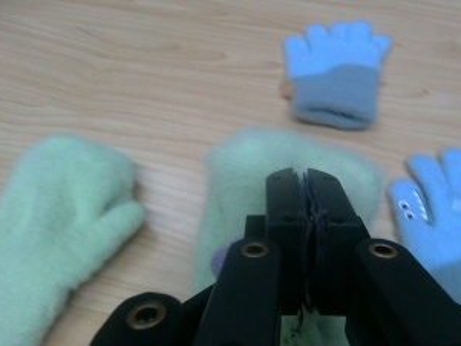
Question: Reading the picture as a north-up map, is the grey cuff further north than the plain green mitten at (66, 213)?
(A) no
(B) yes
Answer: B

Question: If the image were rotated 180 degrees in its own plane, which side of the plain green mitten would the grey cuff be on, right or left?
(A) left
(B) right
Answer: A

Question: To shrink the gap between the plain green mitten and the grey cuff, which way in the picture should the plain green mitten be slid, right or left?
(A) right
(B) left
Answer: A

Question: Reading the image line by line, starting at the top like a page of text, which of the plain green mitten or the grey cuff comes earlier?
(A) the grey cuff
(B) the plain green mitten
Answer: A

